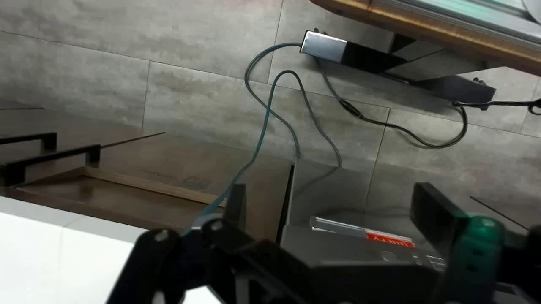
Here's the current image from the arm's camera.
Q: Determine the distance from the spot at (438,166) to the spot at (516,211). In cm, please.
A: 30.0
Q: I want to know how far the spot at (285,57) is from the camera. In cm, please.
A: 118.0
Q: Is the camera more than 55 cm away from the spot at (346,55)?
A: yes
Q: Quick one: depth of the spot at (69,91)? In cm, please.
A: 132.2
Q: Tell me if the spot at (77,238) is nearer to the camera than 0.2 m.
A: no
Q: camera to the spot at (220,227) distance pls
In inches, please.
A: 4.5
